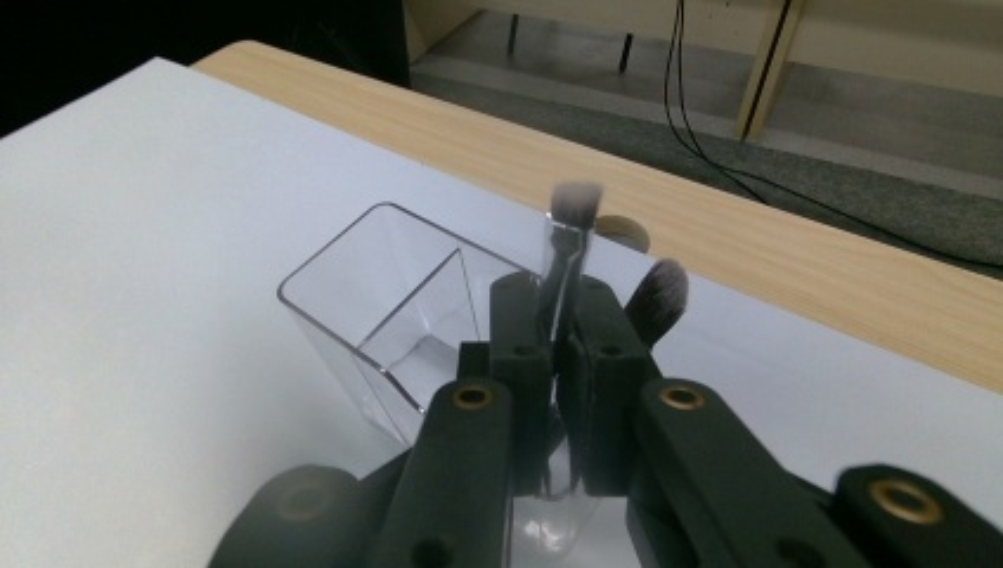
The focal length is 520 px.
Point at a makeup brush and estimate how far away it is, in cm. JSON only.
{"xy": [656, 306], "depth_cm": 14.2}
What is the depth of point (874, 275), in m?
0.320
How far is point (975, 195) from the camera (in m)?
1.237
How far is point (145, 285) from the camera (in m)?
0.342
